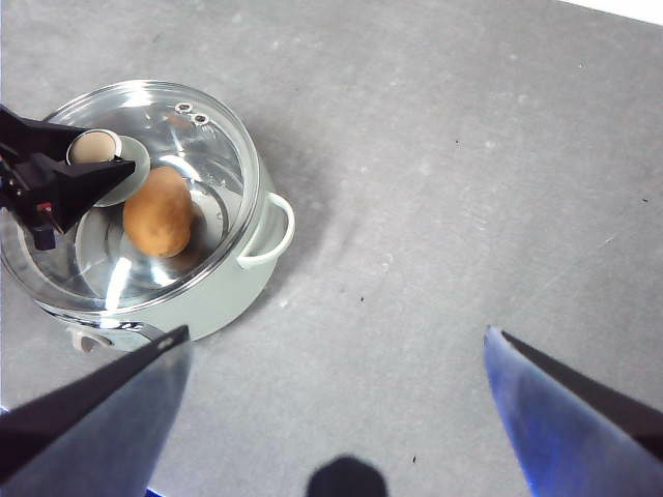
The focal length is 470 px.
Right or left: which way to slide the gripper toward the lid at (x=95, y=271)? Left.
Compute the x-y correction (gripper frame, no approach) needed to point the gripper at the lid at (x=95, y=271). 9.9 inches left, 5.0 inches down.
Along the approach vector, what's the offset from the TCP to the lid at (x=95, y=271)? Around 12.9 inches.
